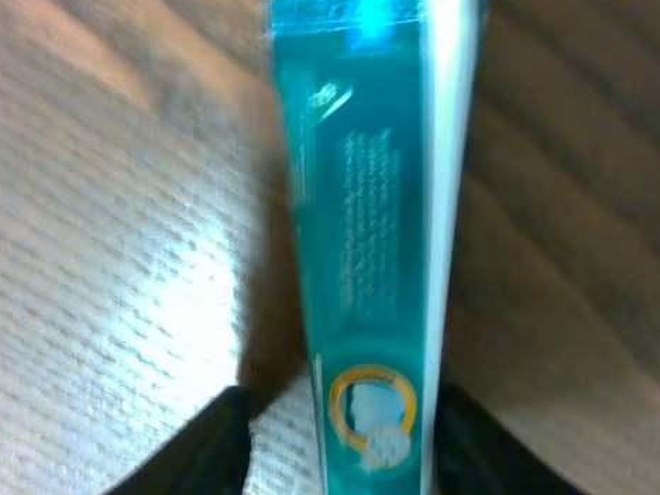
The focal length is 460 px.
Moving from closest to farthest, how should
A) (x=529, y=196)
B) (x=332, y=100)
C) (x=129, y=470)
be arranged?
1. (x=332, y=100)
2. (x=529, y=196)
3. (x=129, y=470)

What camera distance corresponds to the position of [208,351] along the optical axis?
0.10 meters

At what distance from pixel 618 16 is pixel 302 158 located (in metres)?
0.06

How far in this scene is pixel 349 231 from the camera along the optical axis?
65mm

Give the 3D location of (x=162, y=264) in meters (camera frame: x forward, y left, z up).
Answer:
(0.091, 0.033, -0.003)

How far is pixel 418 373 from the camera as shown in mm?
72

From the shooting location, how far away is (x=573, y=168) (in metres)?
0.08

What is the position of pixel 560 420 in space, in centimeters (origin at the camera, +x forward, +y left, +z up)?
(9.5, -4.8, -3.6)

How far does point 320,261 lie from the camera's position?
0.07m

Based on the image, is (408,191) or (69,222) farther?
(69,222)

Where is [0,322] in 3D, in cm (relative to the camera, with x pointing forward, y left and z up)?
(9.6, 7.0, -1.6)

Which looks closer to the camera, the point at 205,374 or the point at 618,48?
the point at 618,48

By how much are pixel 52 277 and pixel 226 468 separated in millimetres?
52

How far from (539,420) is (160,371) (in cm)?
8.1

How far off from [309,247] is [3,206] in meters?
0.07

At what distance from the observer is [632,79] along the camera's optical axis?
7.7 cm

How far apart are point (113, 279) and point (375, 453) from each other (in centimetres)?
6.1

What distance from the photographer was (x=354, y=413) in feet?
0.24

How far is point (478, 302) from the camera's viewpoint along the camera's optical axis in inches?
3.52

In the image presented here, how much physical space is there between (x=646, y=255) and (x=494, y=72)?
45 millimetres

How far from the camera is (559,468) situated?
0.10m

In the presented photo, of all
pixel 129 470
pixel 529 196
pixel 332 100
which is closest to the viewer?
pixel 332 100

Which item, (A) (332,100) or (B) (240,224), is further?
(B) (240,224)
